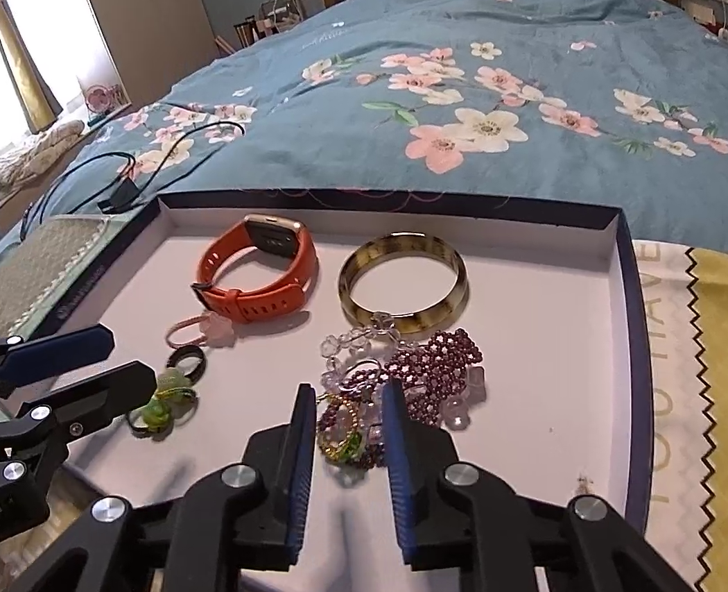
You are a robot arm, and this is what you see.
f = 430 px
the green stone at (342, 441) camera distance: 150 mm
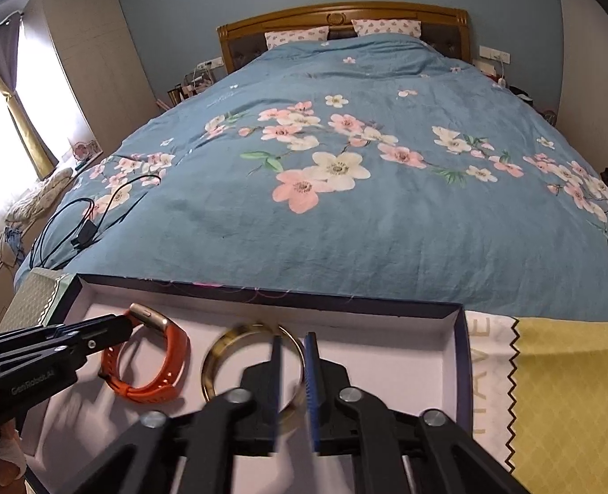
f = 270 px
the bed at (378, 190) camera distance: 351 mm
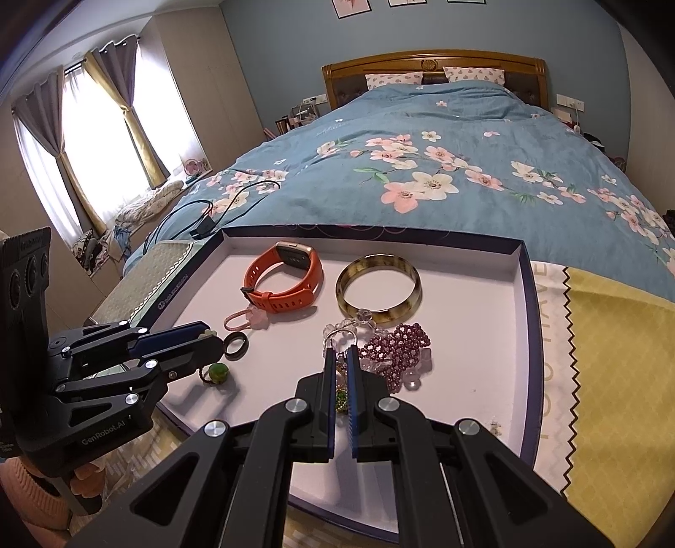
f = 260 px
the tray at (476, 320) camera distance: 153 mm
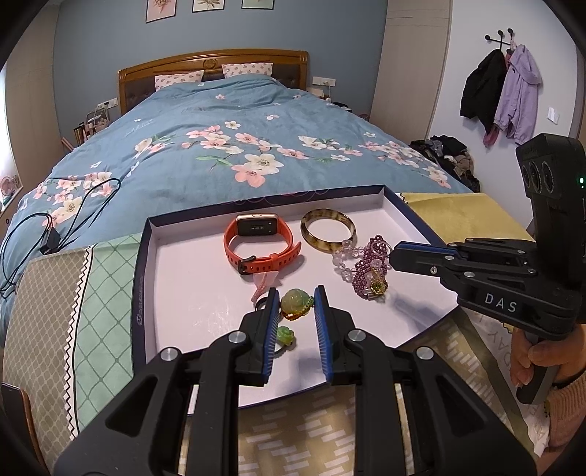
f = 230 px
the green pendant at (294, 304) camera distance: 119 mm
